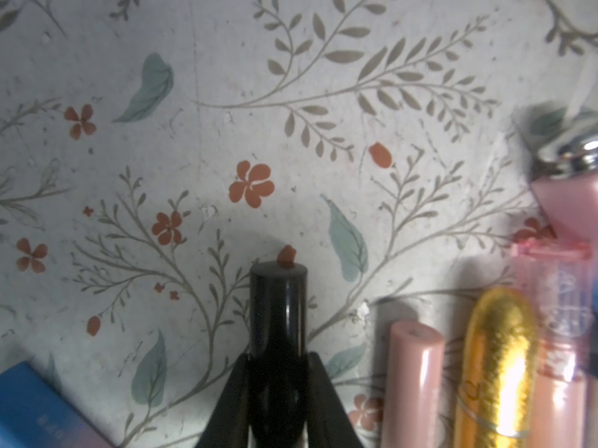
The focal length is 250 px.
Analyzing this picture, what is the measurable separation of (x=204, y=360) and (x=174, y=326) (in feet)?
0.057

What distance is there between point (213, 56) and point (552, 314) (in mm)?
139

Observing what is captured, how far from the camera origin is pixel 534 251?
3.59 inches

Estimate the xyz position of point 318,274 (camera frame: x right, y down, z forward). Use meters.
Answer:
(0.007, 0.018, 0.096)

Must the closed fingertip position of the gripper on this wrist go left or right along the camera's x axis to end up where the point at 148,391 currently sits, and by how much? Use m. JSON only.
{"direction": "left", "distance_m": 0.053}

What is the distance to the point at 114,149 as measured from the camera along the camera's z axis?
0.088 m

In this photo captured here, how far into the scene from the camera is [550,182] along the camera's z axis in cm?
8.9

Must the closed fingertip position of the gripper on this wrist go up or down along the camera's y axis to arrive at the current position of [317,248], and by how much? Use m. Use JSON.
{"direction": "up", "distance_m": 0.042}

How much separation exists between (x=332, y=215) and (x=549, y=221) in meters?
0.076

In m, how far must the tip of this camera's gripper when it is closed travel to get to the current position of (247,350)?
0.013

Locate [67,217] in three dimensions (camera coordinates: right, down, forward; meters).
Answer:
(-0.090, -0.002, 0.089)

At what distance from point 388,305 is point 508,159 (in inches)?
2.50

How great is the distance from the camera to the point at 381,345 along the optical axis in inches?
3.92

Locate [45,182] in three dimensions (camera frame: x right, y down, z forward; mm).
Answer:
(-97, -15, 87)

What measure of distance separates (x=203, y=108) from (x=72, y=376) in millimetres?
115

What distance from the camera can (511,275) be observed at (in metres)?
0.100

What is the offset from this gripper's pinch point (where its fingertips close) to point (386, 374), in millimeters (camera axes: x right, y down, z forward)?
(42, 4, 6)

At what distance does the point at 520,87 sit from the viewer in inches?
3.64

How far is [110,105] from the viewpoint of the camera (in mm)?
86

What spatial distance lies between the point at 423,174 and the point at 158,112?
9.8 centimetres

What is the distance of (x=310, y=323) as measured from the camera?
0.320 feet

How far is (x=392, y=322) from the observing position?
99 millimetres
